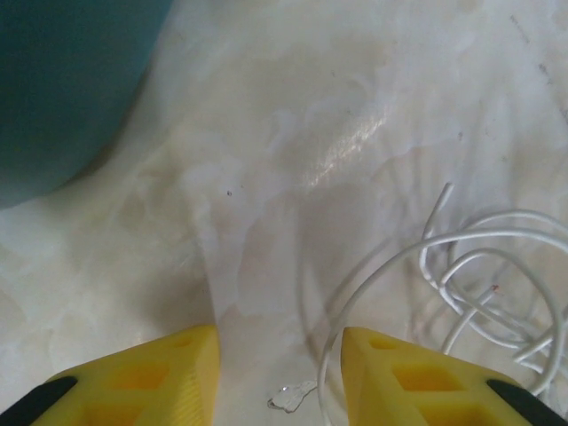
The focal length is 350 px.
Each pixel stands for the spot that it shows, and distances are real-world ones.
the spot at (553,285) ↔ the spot at (514,176) distance = 3.4cm
depth to the spot at (323,371) = 9.7cm
depth reading for the spot at (296,231) = 9.6cm
distance from the spot at (323,371) to the spot at (266,339) = 1.8cm
